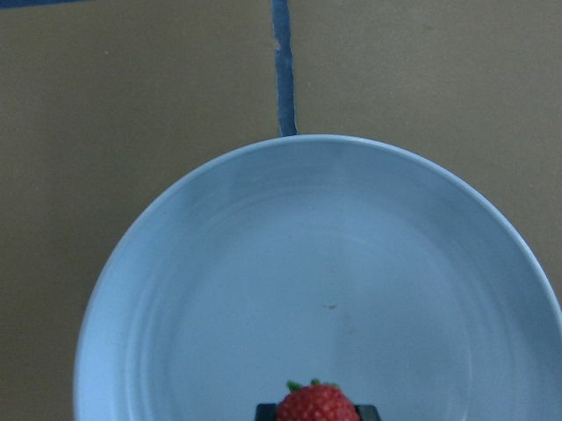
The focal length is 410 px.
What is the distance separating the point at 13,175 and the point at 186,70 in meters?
0.107

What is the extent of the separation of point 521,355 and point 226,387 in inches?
5.05

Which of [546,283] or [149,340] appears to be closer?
[546,283]

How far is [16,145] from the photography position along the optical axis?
0.218 metres

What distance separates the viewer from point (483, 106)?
20.9cm

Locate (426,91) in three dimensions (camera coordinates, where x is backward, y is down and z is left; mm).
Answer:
(-212, -61, -75)

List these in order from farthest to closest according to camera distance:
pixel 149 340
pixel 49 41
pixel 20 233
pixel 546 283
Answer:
pixel 49 41
pixel 20 233
pixel 149 340
pixel 546 283

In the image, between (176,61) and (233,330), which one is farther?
(176,61)

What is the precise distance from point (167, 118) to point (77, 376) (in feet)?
0.425

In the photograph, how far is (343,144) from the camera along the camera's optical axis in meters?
0.181

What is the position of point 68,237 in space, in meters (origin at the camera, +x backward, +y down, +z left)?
(-0.206, 0.014, 0.109)

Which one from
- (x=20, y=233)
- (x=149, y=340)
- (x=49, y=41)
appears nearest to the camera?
(x=149, y=340)

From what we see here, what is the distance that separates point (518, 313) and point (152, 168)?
7.29 inches

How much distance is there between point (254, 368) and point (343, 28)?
18.1 centimetres

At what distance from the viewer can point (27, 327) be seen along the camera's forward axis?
198 millimetres

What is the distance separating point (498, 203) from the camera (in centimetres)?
19.8

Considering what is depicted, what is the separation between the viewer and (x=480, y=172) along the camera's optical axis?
0.202 meters

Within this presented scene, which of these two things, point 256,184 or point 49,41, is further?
point 49,41

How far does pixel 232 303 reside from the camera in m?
0.190

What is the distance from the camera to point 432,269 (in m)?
0.187

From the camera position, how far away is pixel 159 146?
21.4cm

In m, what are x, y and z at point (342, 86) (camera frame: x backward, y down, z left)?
(-0.215, -0.065, -0.032)

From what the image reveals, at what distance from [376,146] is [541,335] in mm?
104
